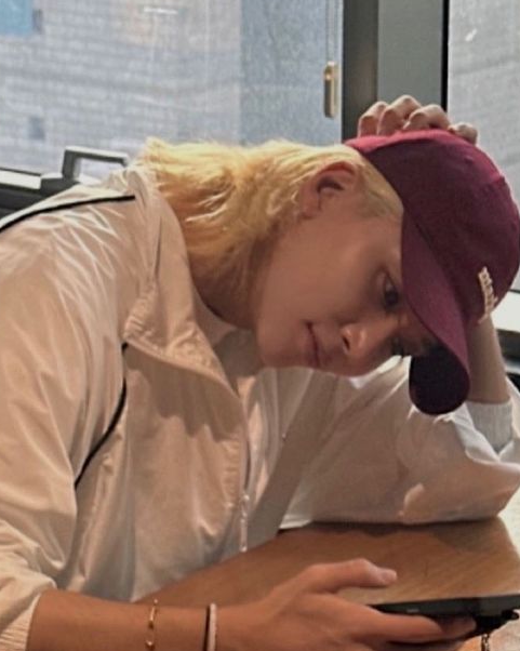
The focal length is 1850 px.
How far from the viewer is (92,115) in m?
3.17

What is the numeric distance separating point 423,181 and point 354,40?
118 cm

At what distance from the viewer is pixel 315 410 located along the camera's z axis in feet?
6.31

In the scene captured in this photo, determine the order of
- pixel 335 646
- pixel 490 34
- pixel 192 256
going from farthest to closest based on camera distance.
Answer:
pixel 490 34, pixel 192 256, pixel 335 646

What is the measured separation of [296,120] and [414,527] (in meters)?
1.23

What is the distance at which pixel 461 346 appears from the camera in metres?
1.62

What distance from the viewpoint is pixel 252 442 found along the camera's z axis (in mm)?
1731

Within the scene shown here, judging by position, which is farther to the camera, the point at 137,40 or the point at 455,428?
the point at 137,40

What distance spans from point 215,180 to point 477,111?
1.15 m

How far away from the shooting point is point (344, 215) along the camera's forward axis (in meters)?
1.60

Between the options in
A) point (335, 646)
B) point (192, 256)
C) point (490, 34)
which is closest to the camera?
point (335, 646)

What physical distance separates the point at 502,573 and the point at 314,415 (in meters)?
0.32

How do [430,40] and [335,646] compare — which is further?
[430,40]

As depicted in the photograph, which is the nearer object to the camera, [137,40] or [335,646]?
[335,646]

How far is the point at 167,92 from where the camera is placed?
10.1 feet

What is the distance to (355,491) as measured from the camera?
184cm

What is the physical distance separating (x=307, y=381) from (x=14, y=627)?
58 centimetres

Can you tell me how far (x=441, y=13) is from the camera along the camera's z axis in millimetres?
2749

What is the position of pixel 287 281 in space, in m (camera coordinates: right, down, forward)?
(0.02, -0.04, 1.62)

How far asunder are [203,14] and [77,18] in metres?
0.29

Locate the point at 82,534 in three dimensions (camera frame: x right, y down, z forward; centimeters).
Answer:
(-15, 18, 159)

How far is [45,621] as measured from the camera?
1392mm

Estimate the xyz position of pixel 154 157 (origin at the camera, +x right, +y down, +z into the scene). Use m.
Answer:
(-0.10, -0.16, 1.74)
